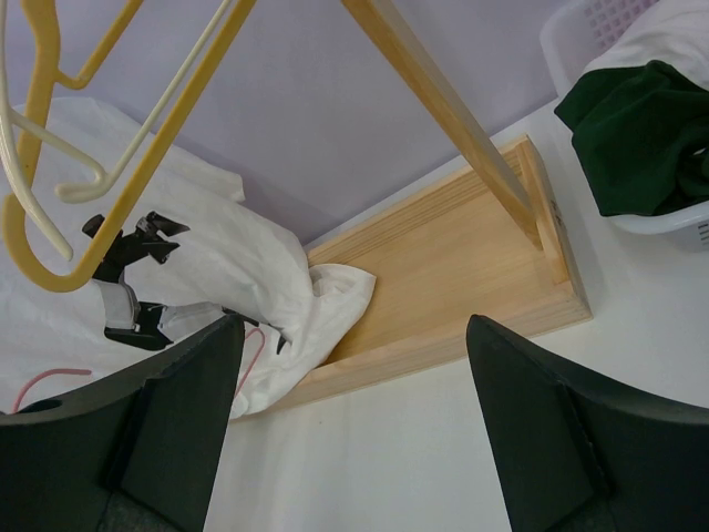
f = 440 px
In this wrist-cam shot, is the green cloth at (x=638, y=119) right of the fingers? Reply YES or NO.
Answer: YES.
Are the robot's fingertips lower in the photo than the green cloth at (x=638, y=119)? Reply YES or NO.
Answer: YES.
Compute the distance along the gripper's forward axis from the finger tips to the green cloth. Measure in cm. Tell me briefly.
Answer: It's 21.2 centimeters.
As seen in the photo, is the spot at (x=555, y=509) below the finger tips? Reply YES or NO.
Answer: YES.
